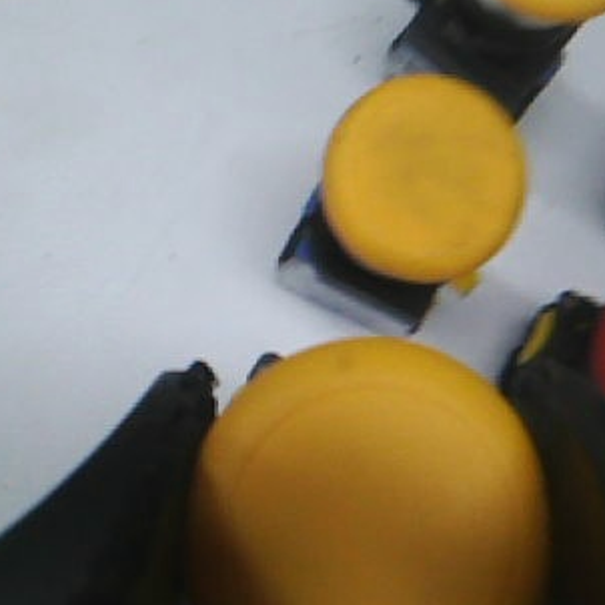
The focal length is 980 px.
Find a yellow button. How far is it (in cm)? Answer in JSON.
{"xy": [367, 521], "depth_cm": 10.2}
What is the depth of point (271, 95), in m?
0.257
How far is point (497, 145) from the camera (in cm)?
18.0
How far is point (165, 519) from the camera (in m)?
0.096
